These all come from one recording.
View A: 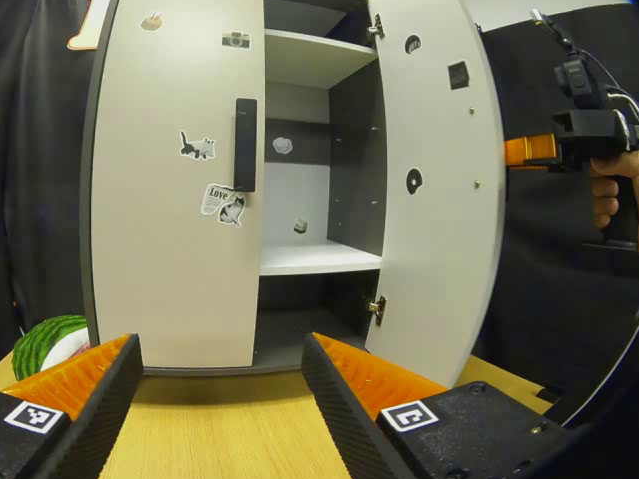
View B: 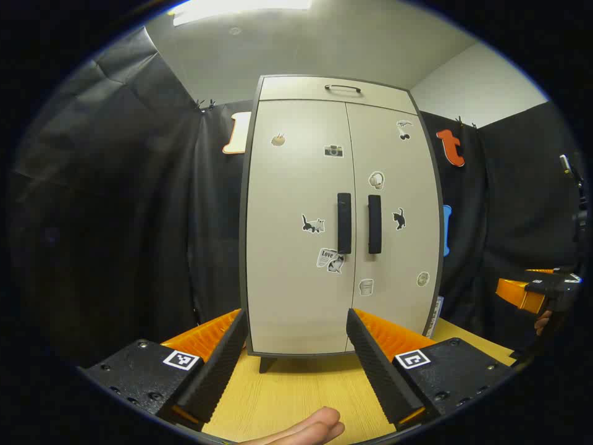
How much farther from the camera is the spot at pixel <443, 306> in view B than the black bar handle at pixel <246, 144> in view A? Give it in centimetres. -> 36.2 cm.
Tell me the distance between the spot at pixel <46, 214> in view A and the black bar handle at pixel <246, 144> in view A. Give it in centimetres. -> 68.6 cm.
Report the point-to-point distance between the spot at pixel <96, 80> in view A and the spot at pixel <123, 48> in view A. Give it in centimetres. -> 7.1 cm.
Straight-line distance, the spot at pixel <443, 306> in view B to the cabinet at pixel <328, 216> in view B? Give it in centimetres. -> 95.3 cm.
